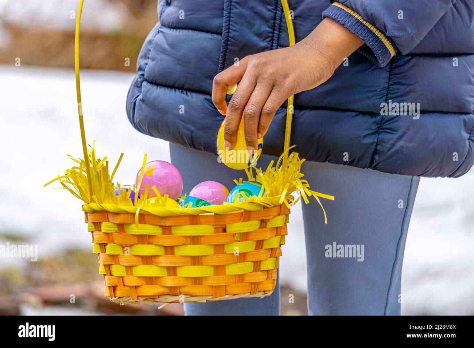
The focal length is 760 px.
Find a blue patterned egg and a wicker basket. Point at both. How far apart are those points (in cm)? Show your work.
Blue patterned egg: at (244, 190), depth ≈ 77.6 cm
Wicker basket: at (189, 255), depth ≈ 71.7 cm
Offset in the image plane ≈ 8.0 cm
Depth offset = 77.6 − 71.7 = 5.9 cm
Distance = √(offset in the image plane² + depth offset²) = √(8.0² + 5.9²) = 9.9 cm
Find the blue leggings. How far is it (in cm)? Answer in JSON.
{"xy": [333, 242], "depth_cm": 83.4}
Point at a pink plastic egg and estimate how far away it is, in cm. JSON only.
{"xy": [160, 179], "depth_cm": 81.6}
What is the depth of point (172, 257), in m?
0.72
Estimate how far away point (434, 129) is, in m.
0.77
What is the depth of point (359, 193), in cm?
81.9
